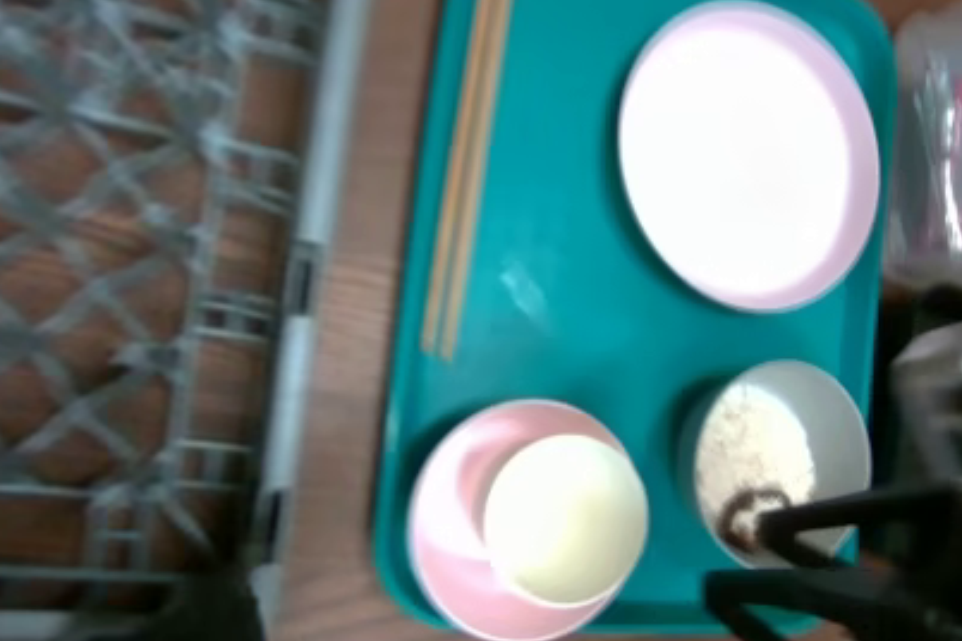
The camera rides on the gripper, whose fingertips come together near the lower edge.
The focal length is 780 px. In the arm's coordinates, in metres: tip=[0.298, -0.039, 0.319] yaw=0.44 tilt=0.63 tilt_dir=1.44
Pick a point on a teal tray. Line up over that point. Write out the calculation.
Teal tray: pixel (592, 333)
Where the gripper would land: (331, 450)
Error right in the image: about 0.142 m
Error up in the image: about 0.066 m
Image right, in the arm's axes = (cos(yaw), sin(yaw)) = (cos(0.44), sin(0.44)) = (0.905, 0.426)
Image up, in the arm's axes = (-sin(yaw), cos(yaw)) = (-0.426, 0.905)
Move = error right * image right + error up * image up = 0.142 * (0.905, 0.426) + 0.066 * (-0.426, 0.905) = (0.100, 0.120) m
New position = tip + move = (0.298, -0.039) + (0.100, 0.120) = (0.398, 0.081) m
Distance to move = sqrt(0.100^2 + 0.120^2) = 0.156 m
Lined up already (within 0.02 m)? 0.156 >= 0.02, so no
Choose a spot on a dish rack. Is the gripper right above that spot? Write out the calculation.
Dish rack: pixel (70, 168)
Where the gripper would land: (331, 450)
Error right in the image: about -0.120 m
Error up in the image: about 0.128 m
Image right, in the arm's axes = (cos(yaw), sin(yaw)) = (cos(0.44), sin(0.44)) = (0.905, 0.426)
Image up, in the arm's axes = (-sin(yaw), cos(yaw)) = (-0.426, 0.905)
Move = error right * image right + error up * image up = -0.120 * (0.905, 0.426) + 0.128 * (-0.426, 0.905) = (-0.163, 0.065) m
New position = tip + move = (0.298, -0.039) + (-0.163, 0.065) = (0.135, 0.026) m
Distance to move = sqrt((-0.163)^2 + 0.065^2) = 0.175 m
Lined up (within 0.02 m)? 0.175 >= 0.02, so no
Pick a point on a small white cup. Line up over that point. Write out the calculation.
Small white cup: pixel (563, 503)
Where the gripper would land: (331, 450)
Error right in the image: about 0.092 m
Error up in the image: about -0.019 m
Image right, in the arm's axes = (cos(yaw), sin(yaw)) = (cos(0.44), sin(0.44)) = (0.905, 0.426)
Image up, in the arm's axes = (-sin(yaw), cos(yaw)) = (-0.426, 0.905)
Move = error right * image right + error up * image up = 0.092 * (0.905, 0.426) + (-0.019) * (-0.426, 0.905) = (0.091, 0.022) m
New position = tip + move = (0.298, -0.039) + (0.091, 0.022) = (0.389, -0.017) m
Distance to move = sqrt(0.091^2 + 0.022^2) = 0.094 m
Lined up already (within 0.02 m)? 0.094 >= 0.02, so no
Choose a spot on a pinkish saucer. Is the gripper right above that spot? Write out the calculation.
Pinkish saucer: pixel (467, 596)
Where the gripper would land: (331, 450)
Error right in the image: about 0.064 m
Error up in the image: about -0.071 m
Image right, in the arm's axes = (cos(yaw), sin(yaw)) = (cos(0.44), sin(0.44)) = (0.905, 0.426)
Image up, in the arm's axes = (-sin(yaw), cos(yaw)) = (-0.426, 0.905)
Move = error right * image right + error up * image up = 0.064 * (0.905, 0.426) + (-0.071) * (-0.426, 0.905) = (0.088, -0.037) m
New position = tip + move = (0.298, -0.039) + (0.088, -0.037) = (0.386, -0.076) m
Distance to move = sqrt(0.088^2 + (-0.037)^2) = 0.095 m
Lined up (within 0.02 m)? 0.095 >= 0.02, so no
